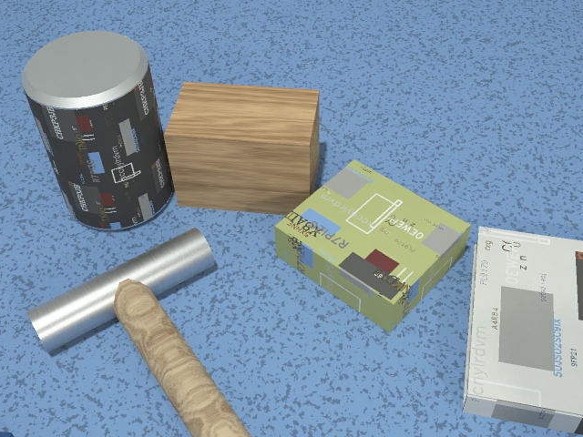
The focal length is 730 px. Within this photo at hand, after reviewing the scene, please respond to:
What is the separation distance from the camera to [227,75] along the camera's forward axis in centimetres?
59.1

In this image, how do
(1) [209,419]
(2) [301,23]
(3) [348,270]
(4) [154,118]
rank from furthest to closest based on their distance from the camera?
1. (2) [301,23]
2. (4) [154,118]
3. (3) [348,270]
4. (1) [209,419]

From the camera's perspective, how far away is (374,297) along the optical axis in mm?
408

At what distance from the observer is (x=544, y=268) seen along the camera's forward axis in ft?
1.402

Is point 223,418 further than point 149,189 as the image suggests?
No

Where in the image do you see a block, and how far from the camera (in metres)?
(243,147), 0.444 metres

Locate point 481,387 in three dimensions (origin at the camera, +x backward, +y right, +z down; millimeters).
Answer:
(-376, 98, 87)

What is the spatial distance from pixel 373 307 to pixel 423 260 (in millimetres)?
39

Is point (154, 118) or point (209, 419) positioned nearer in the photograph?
point (209, 419)

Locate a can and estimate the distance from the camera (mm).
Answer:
(100,127), 412 mm

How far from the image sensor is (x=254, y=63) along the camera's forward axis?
1.972 ft

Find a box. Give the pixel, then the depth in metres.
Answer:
[372, 243], 0.428 metres

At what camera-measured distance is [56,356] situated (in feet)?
1.362

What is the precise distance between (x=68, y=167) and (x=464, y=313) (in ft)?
0.826

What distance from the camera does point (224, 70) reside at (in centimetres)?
59.6

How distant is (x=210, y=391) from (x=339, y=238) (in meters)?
0.120

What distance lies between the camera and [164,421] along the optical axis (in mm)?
387

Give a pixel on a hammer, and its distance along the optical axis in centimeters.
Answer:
(148, 328), 39.7 centimeters

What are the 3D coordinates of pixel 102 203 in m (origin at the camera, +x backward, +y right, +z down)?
(-0.456, -0.119, -0.010)

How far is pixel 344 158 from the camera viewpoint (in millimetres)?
521

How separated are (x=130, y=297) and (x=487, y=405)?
20.2 centimetres
